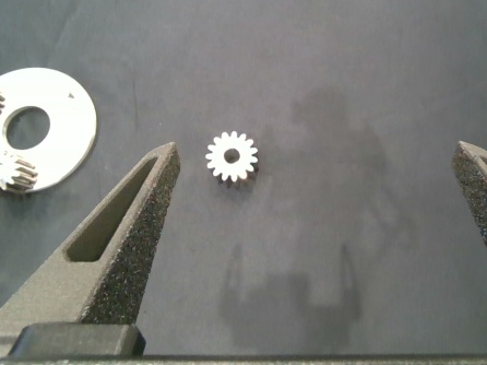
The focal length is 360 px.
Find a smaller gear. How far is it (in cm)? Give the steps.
Pixel: (10, 174)
Opposite edges: (5, 152), (5, 190)
Size in pixels = 190 - 152 = 38 px
Physical size ≈ 3.8 cm
Depth = focal length × physical size / size in pixels = 360 × 3.8 / 38 = 36.0 cm
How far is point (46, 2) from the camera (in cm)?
42.1
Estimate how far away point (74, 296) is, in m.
0.069
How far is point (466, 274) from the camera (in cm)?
34.8
